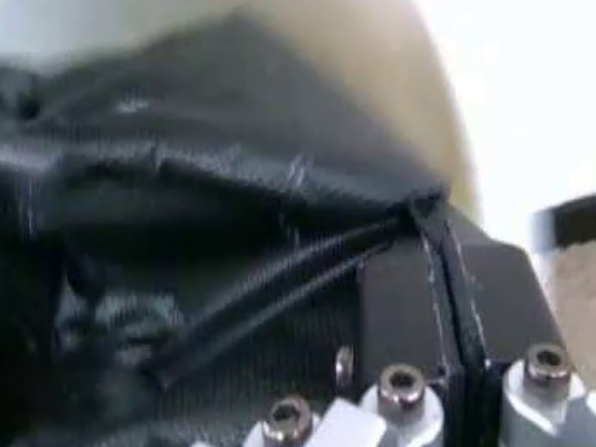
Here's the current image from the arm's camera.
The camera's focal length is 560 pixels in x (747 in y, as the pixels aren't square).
Of the point at (x=401, y=446) and the point at (x=89, y=200), the one nearer the lens is the point at (x=401, y=446).
In the depth comparison of the point at (x=430, y=432) and the point at (x=137, y=250), the closer one is the point at (x=430, y=432).
The z-distance from the camera to the point at (x=319, y=222) is 0.131 m.
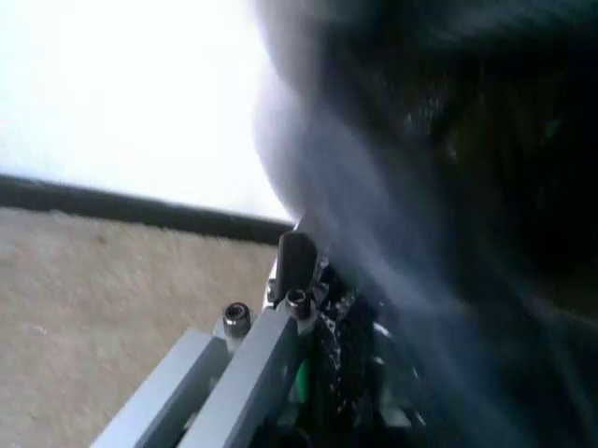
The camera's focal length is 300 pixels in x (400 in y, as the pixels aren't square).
The z-distance from the camera to the point at (x=181, y=184) is 0.490 m.
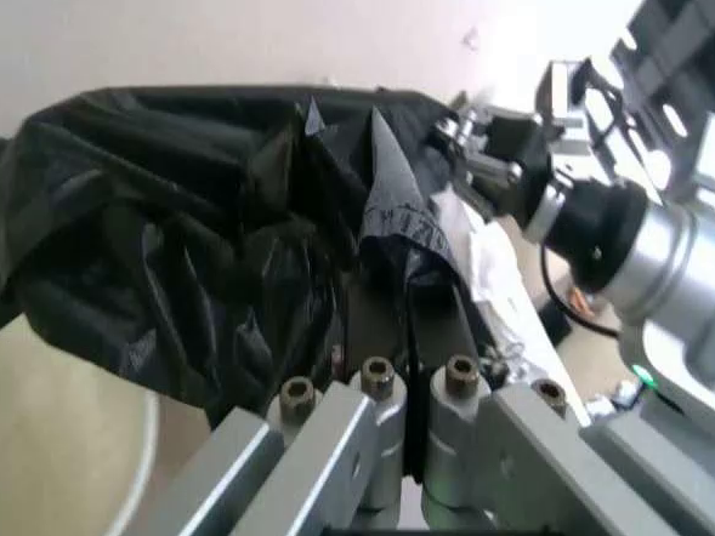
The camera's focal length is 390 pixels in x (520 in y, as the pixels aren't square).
The z-distance from the camera to the point at (x=378, y=216) is 0.128 m.
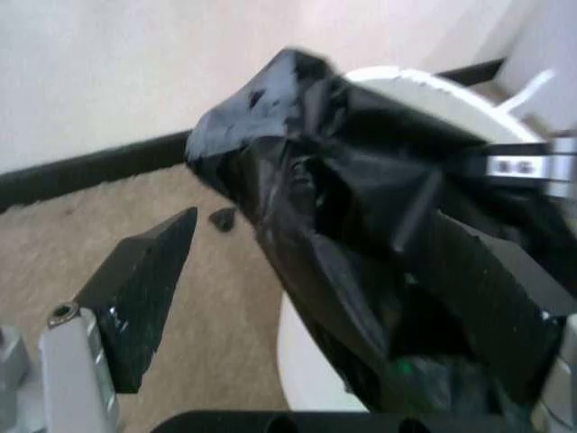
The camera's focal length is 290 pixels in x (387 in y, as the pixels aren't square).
The z-distance from the camera to the bag seen at (x=343, y=188) is 0.191 m.
